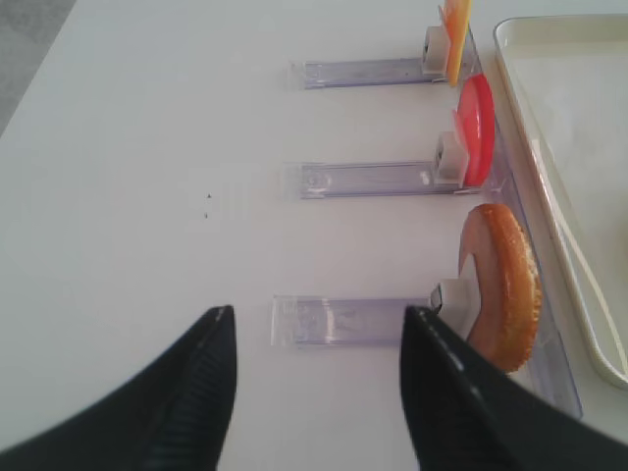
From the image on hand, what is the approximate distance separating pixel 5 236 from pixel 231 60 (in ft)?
0.887

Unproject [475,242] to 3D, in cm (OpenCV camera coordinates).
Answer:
(9.4, 1.7, 28.3)

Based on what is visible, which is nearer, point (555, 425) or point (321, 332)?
point (555, 425)

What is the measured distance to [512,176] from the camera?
1.296 feet

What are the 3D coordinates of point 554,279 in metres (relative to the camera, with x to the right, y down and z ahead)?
(0.168, 0.045, 0.339)

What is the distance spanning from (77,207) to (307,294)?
214 mm

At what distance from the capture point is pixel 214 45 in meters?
0.529

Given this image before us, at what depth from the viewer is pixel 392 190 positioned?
394mm

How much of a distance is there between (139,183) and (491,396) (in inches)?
15.23

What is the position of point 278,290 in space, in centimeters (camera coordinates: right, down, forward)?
(-2.7, 5.5, 34.7)

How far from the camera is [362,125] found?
44.1 centimetres

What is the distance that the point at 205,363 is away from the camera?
8.5cm

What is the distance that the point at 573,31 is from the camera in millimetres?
486

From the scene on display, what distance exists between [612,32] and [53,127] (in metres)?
0.557

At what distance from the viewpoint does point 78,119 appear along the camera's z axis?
47.3 cm

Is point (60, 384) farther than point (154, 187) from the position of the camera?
No

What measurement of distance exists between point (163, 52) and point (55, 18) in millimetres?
172

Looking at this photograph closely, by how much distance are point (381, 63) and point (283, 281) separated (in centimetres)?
26.1

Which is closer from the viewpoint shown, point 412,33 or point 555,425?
point 555,425

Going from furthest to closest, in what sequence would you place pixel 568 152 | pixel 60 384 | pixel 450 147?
pixel 568 152 → pixel 450 147 → pixel 60 384

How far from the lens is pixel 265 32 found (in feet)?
1.758

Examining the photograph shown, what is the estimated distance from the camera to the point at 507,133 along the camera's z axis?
16.62 inches

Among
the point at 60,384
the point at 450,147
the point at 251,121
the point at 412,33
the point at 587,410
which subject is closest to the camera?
the point at 587,410
